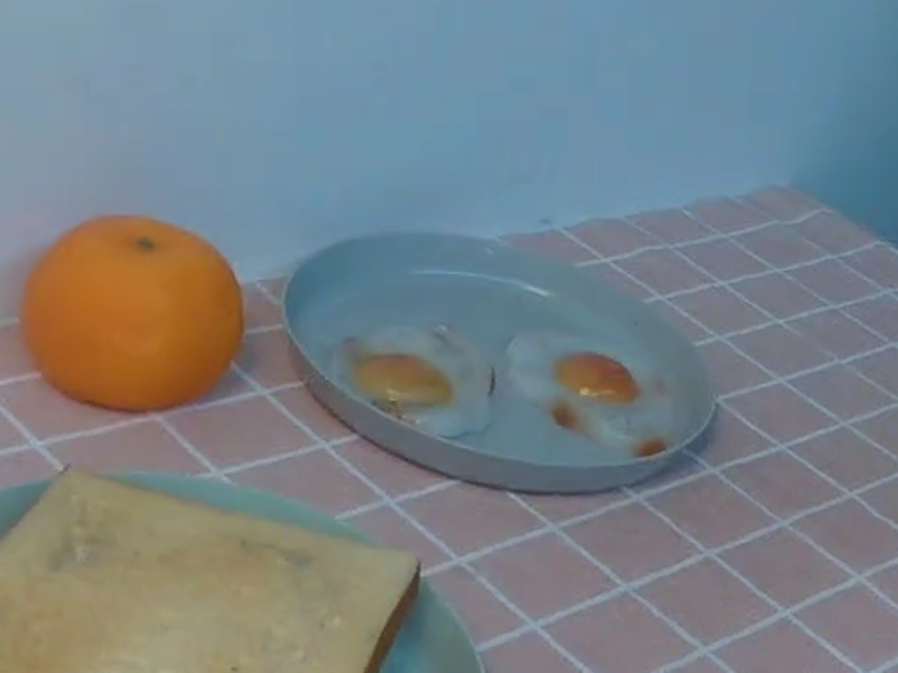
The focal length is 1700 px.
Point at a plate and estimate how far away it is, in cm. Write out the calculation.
Location: (394, 278)
Edge pixels: (285, 299), (701, 431)
Apparent span = √((701 − 285)² + (431 − 299)²) = 436 px
Real span ≈ 18.1 cm
Depth = focal length × real span ÷ apparent span = 1700 × 18.1 ÷ 436 = 70.6 cm
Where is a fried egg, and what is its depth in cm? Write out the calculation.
Location: (420, 373)
Edge pixels: (350, 338), (490, 404)
Apparent span = √((490 − 350)² + (404 − 338)²) = 155 px
Real span ≈ 6.5 cm
Depth = focal length × real span ÷ apparent span = 1700 × 6.5 ÷ 155 = 71.3 cm
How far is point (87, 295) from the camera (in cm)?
60.4
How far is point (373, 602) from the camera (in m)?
0.499
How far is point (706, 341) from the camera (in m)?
0.805
